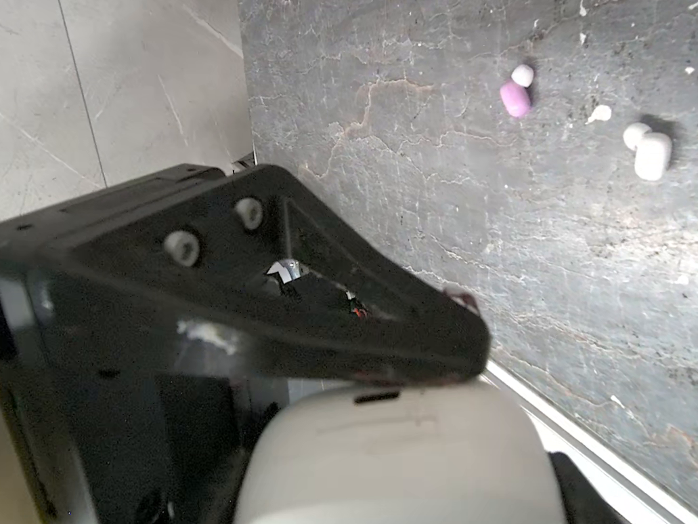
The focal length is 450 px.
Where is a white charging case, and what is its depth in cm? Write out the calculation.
Location: (399, 512)
Edge pixels: (236, 512), (559, 493)
Size in pixels = √((559 - 236)² + (512 - 493)²) = 324 px
Actual size ≈ 5.3 cm
Depth = focal length · actual size / size in pixels = 450 · 5.3 / 324 = 7.4 cm
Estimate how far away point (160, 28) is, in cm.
59.5
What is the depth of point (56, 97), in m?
0.549
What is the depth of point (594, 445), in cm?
30.4
